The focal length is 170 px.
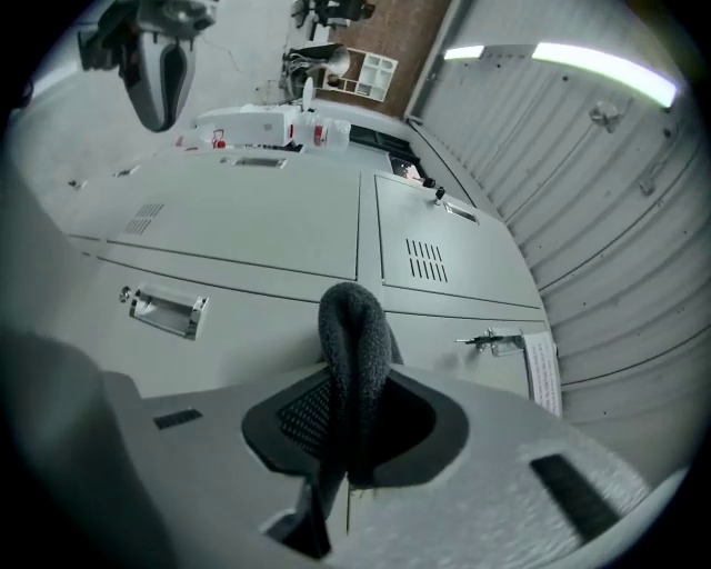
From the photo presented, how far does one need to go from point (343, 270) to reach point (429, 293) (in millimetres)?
112

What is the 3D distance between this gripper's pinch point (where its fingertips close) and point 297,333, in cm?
5.9

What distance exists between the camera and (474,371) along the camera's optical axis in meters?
0.166

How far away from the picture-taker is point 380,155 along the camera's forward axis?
2388 millimetres

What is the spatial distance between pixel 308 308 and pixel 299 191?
0.611 ft

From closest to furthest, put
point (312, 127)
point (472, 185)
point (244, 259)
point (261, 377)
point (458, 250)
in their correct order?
1. point (261, 377)
2. point (244, 259)
3. point (458, 250)
4. point (312, 127)
5. point (472, 185)

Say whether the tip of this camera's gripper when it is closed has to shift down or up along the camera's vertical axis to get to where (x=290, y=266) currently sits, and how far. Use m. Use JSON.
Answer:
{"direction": "up", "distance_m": 0.068}

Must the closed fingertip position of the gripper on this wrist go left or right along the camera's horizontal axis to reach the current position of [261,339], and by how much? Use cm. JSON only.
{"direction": "left", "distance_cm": 7.7}

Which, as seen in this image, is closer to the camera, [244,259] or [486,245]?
[244,259]

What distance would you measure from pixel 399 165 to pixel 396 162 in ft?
0.239

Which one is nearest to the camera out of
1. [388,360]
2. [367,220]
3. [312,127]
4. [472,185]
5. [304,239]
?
[388,360]

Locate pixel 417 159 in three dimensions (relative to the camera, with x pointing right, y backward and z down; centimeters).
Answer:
(106.8, -252.2, -215.1)

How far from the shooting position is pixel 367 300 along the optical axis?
4.01 inches

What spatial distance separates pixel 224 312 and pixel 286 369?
0.257 feet

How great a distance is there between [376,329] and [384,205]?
9.50 inches

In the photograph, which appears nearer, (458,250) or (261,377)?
(261,377)

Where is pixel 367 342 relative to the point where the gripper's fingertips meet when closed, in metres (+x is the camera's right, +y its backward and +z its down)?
(0.012, 0.020, -0.019)

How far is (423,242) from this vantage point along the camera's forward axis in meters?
0.248

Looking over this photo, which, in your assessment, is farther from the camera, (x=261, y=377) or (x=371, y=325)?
(x=261, y=377)

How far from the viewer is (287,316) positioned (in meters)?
0.148

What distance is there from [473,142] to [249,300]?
291.1 cm

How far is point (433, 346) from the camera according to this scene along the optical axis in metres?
0.170

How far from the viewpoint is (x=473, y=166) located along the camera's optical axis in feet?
5.447

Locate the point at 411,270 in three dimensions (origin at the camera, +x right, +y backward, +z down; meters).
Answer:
(0.071, -0.214, -0.012)

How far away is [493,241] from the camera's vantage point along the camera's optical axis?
1.096 ft

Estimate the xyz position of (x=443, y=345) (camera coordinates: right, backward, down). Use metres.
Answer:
(0.100, -0.174, 0.075)

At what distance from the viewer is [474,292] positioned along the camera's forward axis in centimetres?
22.9
